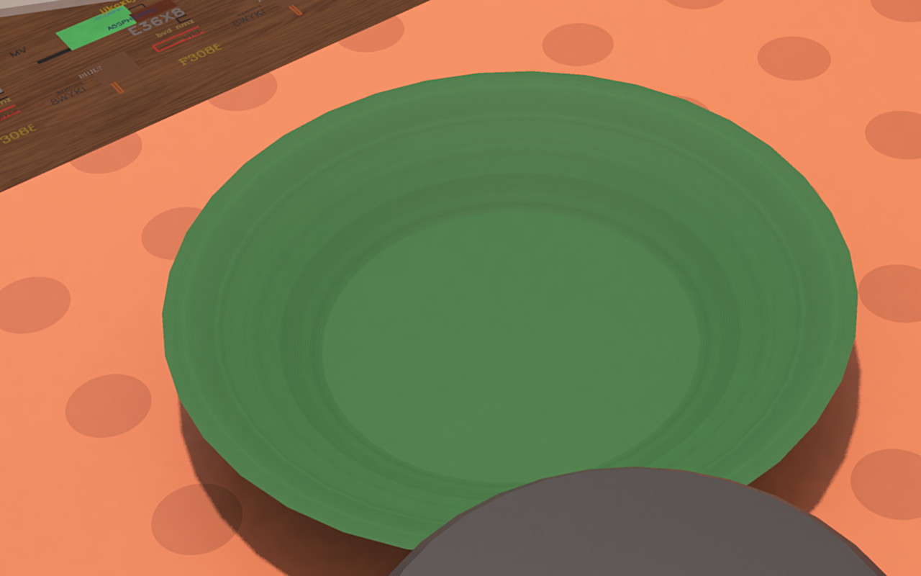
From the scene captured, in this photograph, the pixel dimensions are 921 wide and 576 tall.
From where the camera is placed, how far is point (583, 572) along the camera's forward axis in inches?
8.19

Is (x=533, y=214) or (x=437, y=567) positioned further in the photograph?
(x=533, y=214)

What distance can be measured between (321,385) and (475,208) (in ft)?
0.218

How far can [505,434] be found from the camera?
1.331 feet

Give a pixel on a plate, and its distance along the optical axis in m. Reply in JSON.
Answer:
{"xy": [504, 299], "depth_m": 0.436}

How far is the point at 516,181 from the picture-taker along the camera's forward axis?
460 mm

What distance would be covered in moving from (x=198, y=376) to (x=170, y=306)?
0.071 feet

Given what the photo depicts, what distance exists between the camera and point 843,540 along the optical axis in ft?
0.689

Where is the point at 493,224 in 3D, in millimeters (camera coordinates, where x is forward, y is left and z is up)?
(454, -8, 15)

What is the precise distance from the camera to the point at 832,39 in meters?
0.507

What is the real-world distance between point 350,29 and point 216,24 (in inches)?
5.93

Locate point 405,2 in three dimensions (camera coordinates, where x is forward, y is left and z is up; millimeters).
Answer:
(2110, 61, 318)

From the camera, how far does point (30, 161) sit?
76.52 inches

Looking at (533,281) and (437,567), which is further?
(533,281)

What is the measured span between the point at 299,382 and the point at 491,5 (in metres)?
0.155

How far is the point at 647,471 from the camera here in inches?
8.58

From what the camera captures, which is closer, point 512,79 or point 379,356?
point 379,356

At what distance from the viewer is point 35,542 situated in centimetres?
39.6
